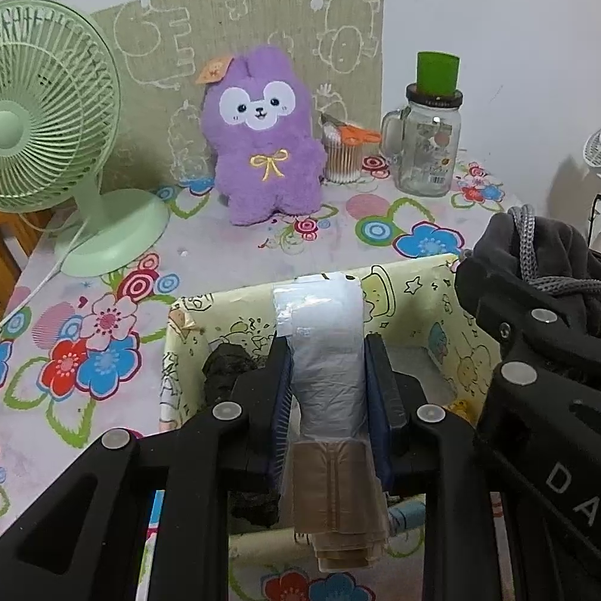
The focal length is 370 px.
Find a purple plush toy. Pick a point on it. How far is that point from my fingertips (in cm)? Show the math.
Where the fingertips would meet: at (323, 343), depth ≈ 13.1 cm
Purple plush toy: at (254, 120), depth ≈ 40.1 cm
Ahead = object depth − fingertip depth = 40.1 − 13.1 = 27.0 cm
Right of the fingertips ≈ -7.9 cm
Down from the fingertips ≈ -18.2 cm
Distance = √(ahead² + right² + down²) = √(27.0² + (-7.9)² + (-18.2)²) = 33.5 cm
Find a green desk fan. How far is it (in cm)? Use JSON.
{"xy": [46, 77], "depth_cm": 21.1}
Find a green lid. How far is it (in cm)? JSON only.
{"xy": [437, 71], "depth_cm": 38.0}
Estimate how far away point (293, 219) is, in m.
0.446
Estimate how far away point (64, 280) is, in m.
0.371
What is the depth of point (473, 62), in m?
0.507
